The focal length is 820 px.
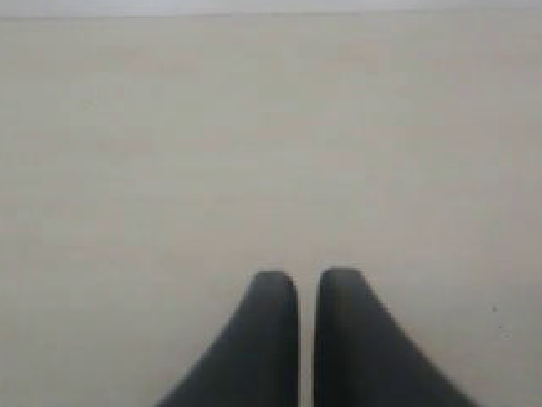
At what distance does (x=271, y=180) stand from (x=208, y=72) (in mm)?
147

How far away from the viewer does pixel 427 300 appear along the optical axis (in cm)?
36.2

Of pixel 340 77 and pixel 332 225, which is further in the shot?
pixel 340 77

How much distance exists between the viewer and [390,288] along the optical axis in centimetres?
36.9

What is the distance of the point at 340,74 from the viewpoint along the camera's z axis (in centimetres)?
55.7

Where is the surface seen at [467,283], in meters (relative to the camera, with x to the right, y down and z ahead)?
(0.088, 0.036, 0.370)

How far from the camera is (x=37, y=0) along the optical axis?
2.112 ft

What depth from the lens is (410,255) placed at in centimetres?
38.8

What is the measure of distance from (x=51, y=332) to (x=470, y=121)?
0.889 ft

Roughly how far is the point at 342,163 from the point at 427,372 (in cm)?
37.6

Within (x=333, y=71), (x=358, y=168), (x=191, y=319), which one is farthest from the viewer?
(x=333, y=71)

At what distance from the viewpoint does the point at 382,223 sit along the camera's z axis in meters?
0.410

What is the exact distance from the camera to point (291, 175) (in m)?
0.455

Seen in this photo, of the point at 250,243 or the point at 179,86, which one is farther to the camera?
the point at 179,86

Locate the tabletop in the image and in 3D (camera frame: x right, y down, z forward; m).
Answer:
[29,163], at (-0.138, -0.023, 0.479)

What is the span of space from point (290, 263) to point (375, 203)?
6.3 centimetres

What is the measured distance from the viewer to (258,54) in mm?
589

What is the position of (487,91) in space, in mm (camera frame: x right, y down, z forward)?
(141, -73, 526)
